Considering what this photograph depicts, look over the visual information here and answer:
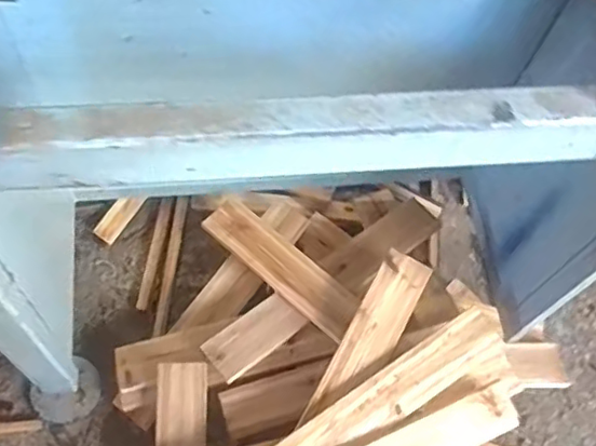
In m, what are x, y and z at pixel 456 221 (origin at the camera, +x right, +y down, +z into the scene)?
(0.344, 0.004, 1.398)

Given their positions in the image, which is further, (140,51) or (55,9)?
(140,51)

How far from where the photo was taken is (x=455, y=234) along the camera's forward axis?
1.391 metres

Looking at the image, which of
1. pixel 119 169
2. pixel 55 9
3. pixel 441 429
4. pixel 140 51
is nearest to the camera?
pixel 119 169

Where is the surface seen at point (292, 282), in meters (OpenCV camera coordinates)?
(-0.012, 0.111, 1.135)

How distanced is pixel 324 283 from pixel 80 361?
0.468 m

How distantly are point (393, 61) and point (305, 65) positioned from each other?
138 millimetres

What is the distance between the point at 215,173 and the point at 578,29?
618 millimetres

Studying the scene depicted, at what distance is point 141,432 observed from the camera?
3.528ft

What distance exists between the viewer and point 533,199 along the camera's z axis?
1.039m

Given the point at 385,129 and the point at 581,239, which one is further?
the point at 581,239

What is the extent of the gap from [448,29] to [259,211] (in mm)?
524

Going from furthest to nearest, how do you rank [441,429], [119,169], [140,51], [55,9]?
[441,429]
[140,51]
[55,9]
[119,169]

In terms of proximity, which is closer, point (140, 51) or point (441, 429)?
point (140, 51)

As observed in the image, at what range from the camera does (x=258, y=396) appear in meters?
1.060

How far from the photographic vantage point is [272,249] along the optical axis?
1.159 m

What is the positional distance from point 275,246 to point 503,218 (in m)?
0.411

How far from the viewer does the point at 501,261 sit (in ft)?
3.734

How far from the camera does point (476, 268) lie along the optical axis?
1.358 metres

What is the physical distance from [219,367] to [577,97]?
2.342 feet

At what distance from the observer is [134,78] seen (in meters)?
0.920

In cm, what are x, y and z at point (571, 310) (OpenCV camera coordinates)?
(56.7, 18.7, 132.0)

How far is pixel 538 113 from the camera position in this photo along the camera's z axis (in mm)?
552
